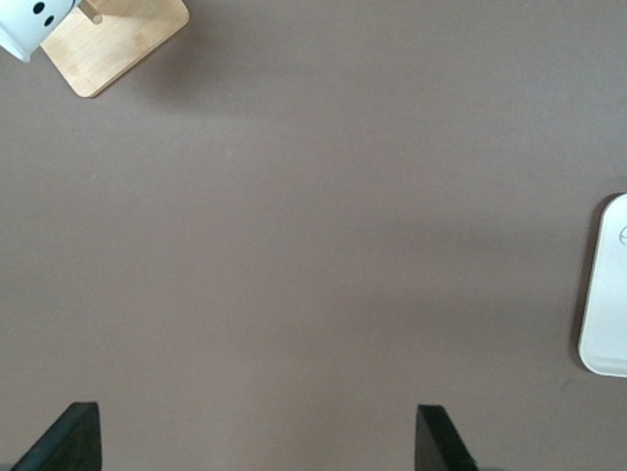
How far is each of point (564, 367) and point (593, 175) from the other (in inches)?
9.27

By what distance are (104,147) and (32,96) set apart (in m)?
0.10

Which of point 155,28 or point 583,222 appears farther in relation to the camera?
point 583,222

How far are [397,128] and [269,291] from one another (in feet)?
0.81

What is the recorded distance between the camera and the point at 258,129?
24.52 inches

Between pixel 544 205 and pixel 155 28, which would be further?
pixel 544 205

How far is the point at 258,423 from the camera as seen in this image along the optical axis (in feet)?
2.22

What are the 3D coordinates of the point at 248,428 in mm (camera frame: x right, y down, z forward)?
(-83, 244, 677)

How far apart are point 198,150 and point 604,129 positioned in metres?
0.47

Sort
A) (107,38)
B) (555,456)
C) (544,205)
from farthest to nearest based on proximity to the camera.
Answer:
(555,456), (544,205), (107,38)

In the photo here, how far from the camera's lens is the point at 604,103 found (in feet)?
2.04

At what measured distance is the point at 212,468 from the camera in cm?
68.5

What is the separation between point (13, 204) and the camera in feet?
2.08

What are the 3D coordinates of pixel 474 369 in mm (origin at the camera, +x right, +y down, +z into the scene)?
(197, 164, 667)

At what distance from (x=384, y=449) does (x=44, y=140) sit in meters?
0.56

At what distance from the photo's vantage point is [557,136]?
2.057 feet

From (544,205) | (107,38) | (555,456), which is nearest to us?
(107,38)

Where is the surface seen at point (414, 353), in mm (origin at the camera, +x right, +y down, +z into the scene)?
(123, 145, 664)

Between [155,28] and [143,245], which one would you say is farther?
[143,245]

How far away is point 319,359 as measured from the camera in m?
0.66

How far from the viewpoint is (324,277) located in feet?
2.13

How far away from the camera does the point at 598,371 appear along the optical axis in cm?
66.0

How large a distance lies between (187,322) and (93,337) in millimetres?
121
